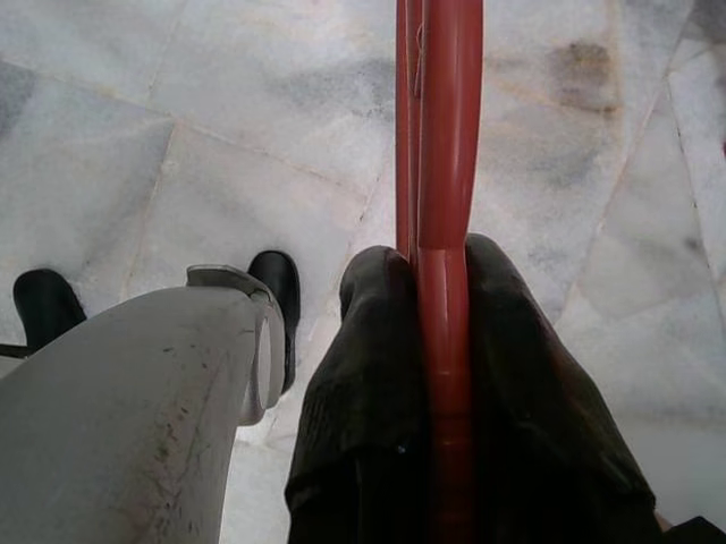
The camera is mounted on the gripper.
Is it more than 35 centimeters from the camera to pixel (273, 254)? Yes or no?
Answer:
Yes
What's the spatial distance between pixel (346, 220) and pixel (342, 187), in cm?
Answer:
Straight line: 4.5 centimeters.
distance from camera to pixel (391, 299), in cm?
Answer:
7.2 centimeters.
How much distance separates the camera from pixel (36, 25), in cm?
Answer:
I'd say 57.1 centimeters.
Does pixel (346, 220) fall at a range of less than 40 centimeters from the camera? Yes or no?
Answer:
No
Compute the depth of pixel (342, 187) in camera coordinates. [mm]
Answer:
620 millimeters.
